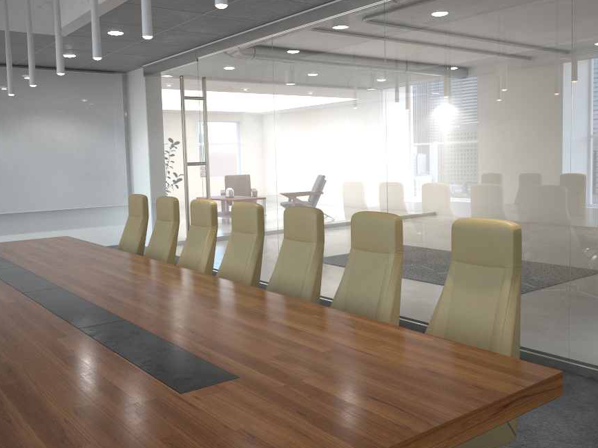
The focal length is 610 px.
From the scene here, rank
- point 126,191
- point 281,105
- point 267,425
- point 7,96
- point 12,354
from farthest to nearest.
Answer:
point 126,191
point 7,96
point 281,105
point 12,354
point 267,425

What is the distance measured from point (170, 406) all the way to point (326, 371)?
0.66 meters

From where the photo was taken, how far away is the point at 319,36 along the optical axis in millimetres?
7027

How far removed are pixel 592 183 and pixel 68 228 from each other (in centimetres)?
930

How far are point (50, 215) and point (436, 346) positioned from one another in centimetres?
975

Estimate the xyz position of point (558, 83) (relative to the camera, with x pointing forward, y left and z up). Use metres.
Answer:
(4.79, -2.05, 1.10)

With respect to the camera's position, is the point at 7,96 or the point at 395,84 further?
the point at 7,96

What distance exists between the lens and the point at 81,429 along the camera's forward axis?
2.06 meters

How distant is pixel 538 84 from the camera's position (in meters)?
4.93

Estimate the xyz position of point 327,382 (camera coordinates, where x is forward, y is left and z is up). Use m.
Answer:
(2.42, -0.11, -0.62)

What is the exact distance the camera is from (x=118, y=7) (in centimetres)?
674

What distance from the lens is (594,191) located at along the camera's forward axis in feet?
15.2

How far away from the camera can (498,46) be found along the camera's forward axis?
5177mm

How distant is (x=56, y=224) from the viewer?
1117 centimetres

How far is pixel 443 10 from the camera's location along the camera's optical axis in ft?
18.4

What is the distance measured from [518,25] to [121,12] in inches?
173

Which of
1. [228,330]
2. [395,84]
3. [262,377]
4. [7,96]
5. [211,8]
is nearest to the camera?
[262,377]

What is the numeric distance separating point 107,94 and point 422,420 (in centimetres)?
1056

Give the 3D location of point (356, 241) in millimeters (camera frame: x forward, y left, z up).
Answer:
(4187, -394, -122)

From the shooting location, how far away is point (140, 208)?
7108 mm

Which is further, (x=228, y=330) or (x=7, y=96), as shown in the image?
(x=7, y=96)

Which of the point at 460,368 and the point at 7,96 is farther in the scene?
the point at 7,96

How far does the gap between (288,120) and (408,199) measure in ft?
7.22
